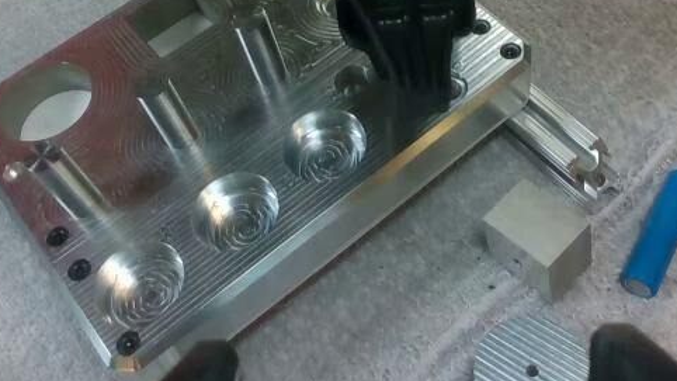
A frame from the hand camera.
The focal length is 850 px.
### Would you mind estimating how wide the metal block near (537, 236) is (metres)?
0.053 m

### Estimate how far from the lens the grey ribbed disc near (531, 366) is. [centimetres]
36.7 cm

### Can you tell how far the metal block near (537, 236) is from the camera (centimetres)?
38.6 cm

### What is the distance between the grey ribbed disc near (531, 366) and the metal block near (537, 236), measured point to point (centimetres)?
5.7 cm

